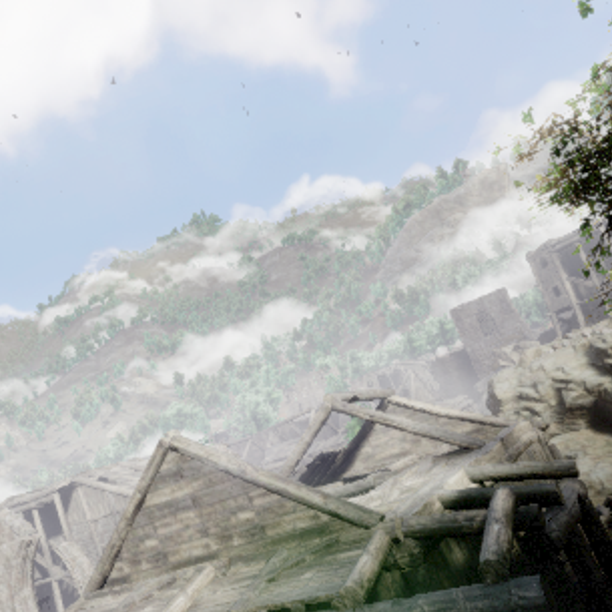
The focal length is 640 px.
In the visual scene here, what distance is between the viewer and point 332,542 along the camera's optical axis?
40.7ft

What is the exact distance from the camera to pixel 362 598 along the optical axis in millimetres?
10464

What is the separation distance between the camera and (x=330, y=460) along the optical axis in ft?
88.6

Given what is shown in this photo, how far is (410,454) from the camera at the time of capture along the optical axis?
1051 inches

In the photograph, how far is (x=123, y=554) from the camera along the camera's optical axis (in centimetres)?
1551

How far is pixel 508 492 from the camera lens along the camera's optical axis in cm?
1179

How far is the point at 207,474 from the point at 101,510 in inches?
1181

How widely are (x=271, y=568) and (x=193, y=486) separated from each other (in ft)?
9.53

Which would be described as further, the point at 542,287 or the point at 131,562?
the point at 542,287

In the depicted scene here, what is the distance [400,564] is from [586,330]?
97.6ft

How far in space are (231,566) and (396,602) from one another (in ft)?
15.9

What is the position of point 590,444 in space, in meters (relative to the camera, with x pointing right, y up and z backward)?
(12.77, -6.66, -32.01)

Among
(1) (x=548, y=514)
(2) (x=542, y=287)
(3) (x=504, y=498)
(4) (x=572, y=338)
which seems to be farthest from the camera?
(2) (x=542, y=287)

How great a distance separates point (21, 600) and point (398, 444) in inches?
749

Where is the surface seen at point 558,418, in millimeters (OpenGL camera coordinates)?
(11952, -5758, -33674)

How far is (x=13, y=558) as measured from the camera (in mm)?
28229

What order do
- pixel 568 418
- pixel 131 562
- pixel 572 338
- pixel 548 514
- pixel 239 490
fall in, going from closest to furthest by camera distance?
pixel 548 514 < pixel 239 490 < pixel 131 562 < pixel 568 418 < pixel 572 338

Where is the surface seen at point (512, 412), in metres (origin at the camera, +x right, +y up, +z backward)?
(10.31, -5.77, -35.27)

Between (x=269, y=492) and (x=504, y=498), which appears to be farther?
(x=269, y=492)

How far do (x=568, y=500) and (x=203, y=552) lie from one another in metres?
7.86

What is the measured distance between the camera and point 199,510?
1445 cm

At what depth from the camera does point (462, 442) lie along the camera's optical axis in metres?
21.1

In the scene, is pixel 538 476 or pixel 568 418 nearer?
pixel 538 476
